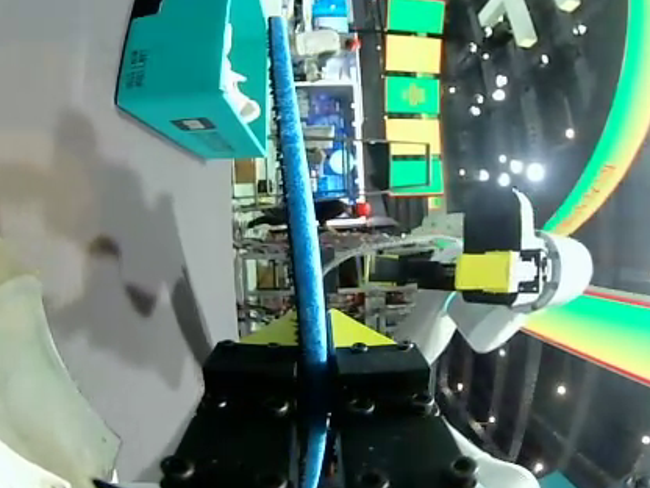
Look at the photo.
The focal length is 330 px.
[request] Distance between pixel (533,377) and pixel (508,16) please
a: 6.09 meters b: 11.90 meters
[reply] a: 6.09 meters
[request] What's the z-distance of pixel (174,265) from the camera?
a: 1.45 meters b: 0.52 meters c: 0.87 meters
[reply] b: 0.52 meters
[request] What's the depth to pixel (502,354)?
a: 11.47 meters b: 5.27 meters
[reply] b: 5.27 meters
[request] Between pixel (282,452) and pixel (533,377), which is further from where the shot was taken?
a: pixel (282,452) b: pixel (533,377)
[reply] b: pixel (533,377)
[request] Work out which of pixel (508,16) and pixel (467,86) is closer to the camera.
a: pixel (508,16) b: pixel (467,86)
[reply] a: pixel (508,16)
[request] distance from camera to pixel (89,229)?
a: 0.61 meters b: 0.29 meters
[reply] b: 0.29 meters
